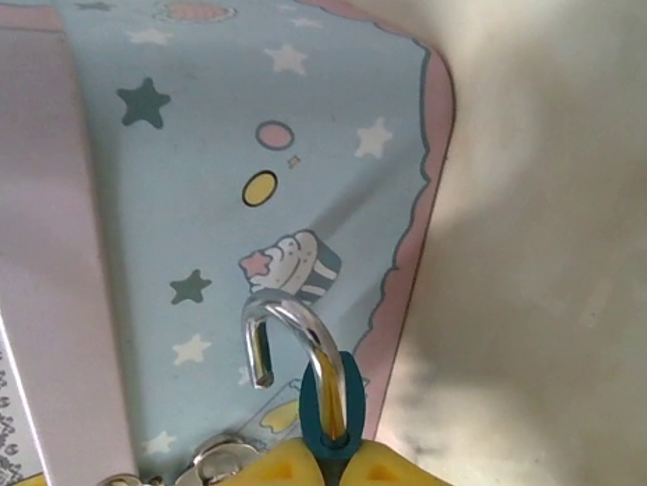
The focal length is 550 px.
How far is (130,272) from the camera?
84 millimetres

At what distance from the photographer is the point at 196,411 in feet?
0.347

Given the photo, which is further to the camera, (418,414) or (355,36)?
(418,414)

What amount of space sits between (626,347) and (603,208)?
1.9 centimetres

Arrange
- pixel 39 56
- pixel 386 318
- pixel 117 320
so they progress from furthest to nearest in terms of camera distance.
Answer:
pixel 386 318, pixel 117 320, pixel 39 56

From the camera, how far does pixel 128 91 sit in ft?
0.234

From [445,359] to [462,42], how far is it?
0.059 m

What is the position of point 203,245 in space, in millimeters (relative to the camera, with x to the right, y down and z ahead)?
(-19, 1, 87)

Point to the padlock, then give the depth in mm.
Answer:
[340, 414], 90 mm

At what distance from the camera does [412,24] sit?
10.4cm

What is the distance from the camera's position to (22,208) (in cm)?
7.2

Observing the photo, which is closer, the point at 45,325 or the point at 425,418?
the point at 45,325

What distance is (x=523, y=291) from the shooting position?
0.087m

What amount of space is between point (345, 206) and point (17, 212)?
0.163ft

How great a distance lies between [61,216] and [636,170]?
0.075 m

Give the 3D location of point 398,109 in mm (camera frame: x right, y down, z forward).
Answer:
(12, -22, 90)

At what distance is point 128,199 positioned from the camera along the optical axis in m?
0.078

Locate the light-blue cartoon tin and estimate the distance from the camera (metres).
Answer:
[206, 180], 0.081 metres

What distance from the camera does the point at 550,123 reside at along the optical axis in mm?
78
